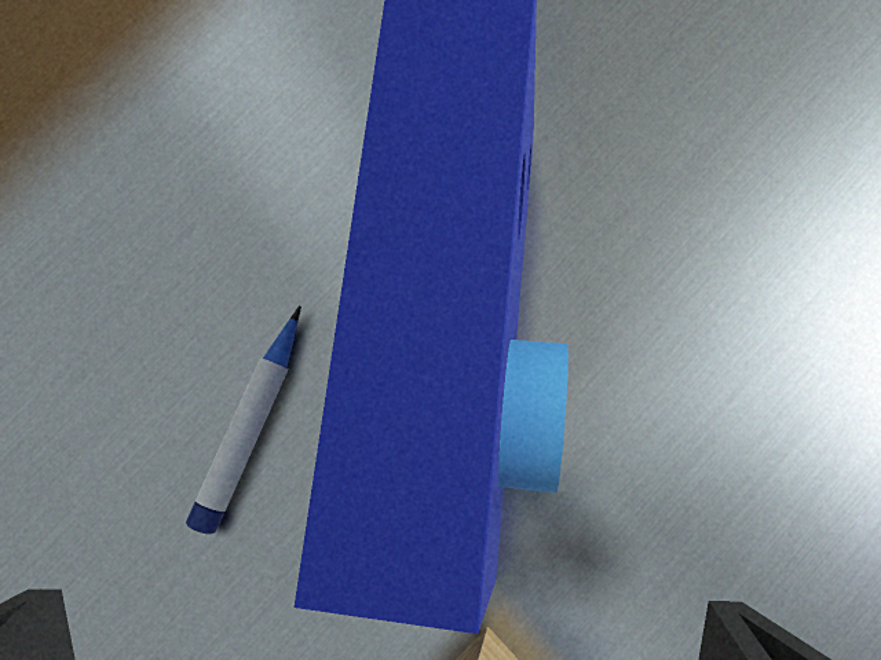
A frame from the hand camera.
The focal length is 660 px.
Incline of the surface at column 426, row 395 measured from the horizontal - 0°
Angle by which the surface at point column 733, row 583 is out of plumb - 90°
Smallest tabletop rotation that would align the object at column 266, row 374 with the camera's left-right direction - 68°
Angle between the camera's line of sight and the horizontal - 74°
